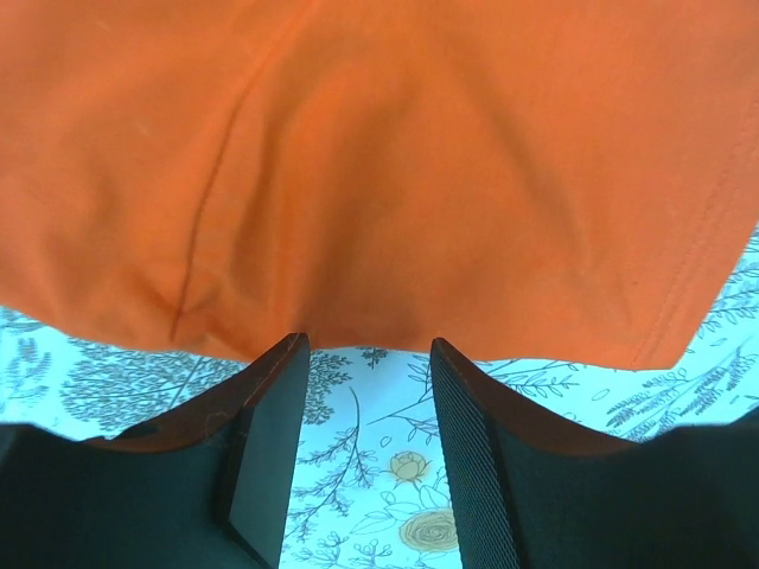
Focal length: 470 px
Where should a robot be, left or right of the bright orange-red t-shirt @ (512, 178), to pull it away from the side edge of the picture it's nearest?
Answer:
left
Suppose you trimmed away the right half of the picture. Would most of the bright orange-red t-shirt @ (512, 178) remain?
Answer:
no
